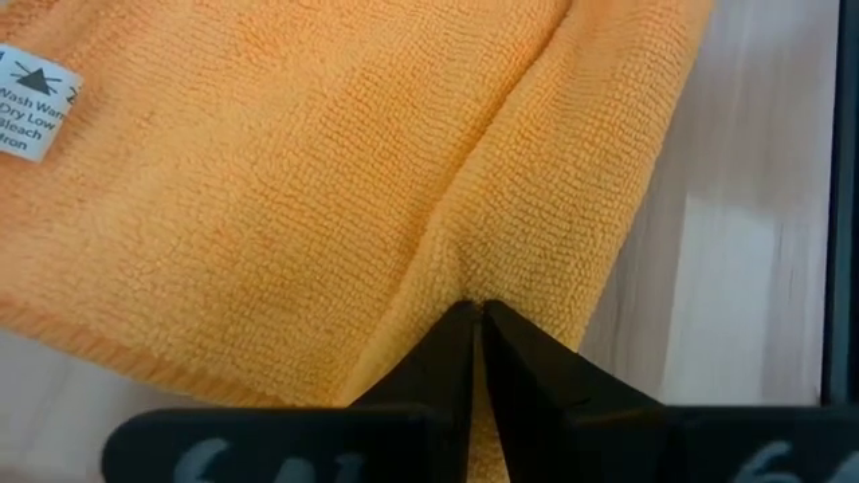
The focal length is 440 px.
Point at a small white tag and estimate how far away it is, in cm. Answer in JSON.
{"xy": [40, 86], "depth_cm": 9.9}
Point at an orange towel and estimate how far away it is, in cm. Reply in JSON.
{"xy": [336, 165], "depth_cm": 11.7}
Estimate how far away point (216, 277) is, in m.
0.105
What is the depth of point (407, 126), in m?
0.123
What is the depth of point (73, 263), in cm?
9.7
